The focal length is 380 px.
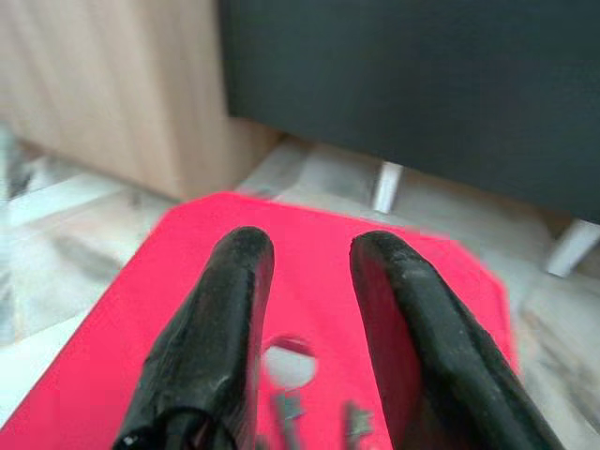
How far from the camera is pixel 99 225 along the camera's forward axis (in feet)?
2.93

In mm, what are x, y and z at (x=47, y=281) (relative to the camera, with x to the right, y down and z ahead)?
(-527, 139, 787)

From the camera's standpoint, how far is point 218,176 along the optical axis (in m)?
0.90

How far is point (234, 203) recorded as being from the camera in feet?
1.06

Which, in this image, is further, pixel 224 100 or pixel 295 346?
pixel 224 100

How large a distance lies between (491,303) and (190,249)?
21.9 centimetres

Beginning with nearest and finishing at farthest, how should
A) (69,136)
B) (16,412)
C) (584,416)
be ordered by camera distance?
(16,412), (584,416), (69,136)

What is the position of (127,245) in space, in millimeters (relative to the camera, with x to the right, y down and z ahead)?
(-387, 67, 854)

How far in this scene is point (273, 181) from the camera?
1036mm

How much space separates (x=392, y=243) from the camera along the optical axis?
0.273ft

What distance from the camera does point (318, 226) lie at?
0.30 metres

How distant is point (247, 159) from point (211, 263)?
0.94 m

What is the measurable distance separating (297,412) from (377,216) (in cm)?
78.0

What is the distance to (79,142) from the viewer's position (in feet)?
2.86

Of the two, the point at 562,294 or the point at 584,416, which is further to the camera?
the point at 562,294

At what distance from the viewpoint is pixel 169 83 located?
661 mm

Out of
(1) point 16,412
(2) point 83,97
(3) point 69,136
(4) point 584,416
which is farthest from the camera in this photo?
(3) point 69,136

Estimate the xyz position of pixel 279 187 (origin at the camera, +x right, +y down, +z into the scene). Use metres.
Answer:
(-0.050, -0.078, 1.020)

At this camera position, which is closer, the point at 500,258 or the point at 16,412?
the point at 16,412

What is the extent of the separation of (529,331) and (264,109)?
711 mm

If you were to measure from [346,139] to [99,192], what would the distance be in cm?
64.7

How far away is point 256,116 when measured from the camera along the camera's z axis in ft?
2.69

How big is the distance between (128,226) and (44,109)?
0.32m
